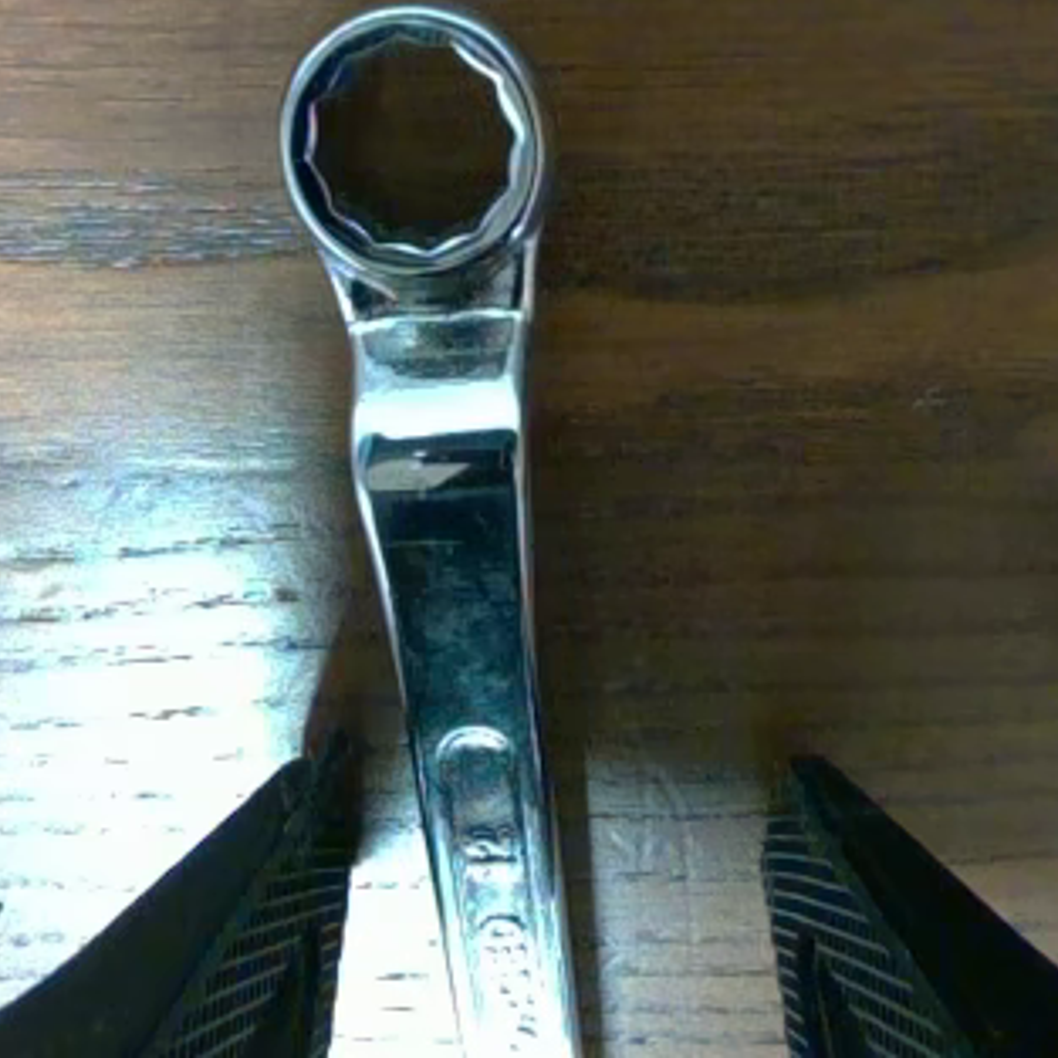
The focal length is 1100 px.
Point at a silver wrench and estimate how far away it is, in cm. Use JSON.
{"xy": [430, 282], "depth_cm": 7.6}
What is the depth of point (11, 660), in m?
0.095
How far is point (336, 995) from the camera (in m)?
0.099
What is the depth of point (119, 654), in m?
0.094
